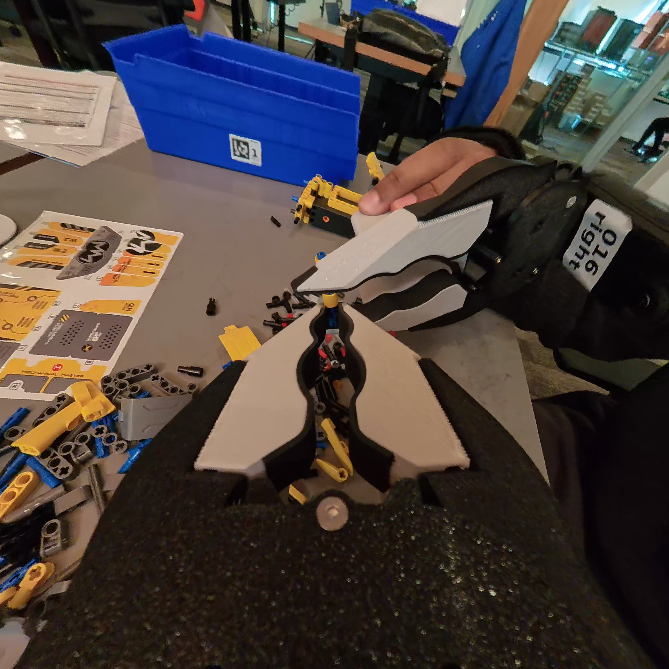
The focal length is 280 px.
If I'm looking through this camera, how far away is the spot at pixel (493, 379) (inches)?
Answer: Roughly 10.4 inches
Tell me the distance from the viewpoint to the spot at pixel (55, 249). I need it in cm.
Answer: Roughly 25.3 centimetres
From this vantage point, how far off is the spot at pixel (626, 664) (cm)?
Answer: Roughly 3.9 centimetres
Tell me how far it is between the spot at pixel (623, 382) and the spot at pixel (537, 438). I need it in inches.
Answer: Roughly 12.3 inches
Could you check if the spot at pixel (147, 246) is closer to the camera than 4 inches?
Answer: No
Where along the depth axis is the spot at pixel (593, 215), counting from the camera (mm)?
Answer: Roughly 148 millimetres
